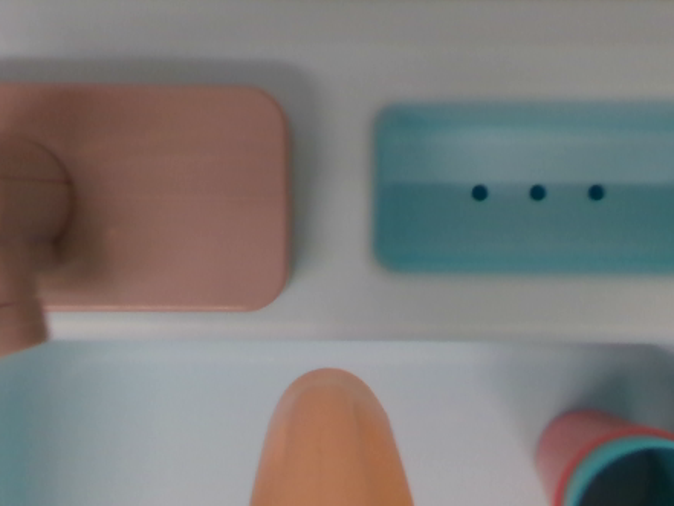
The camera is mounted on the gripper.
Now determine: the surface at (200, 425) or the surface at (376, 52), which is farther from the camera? Comparing the surface at (376, 52) and the surface at (200, 425), the more distant object is the surface at (200, 425).
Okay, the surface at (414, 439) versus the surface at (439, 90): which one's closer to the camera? Weighing the surface at (414, 439) against the surface at (439, 90) for camera distance, the nearer is the surface at (439, 90).
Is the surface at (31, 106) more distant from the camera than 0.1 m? Yes
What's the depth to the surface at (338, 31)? In this image, the depth of the surface at (338, 31) is roughly 0.22 m.
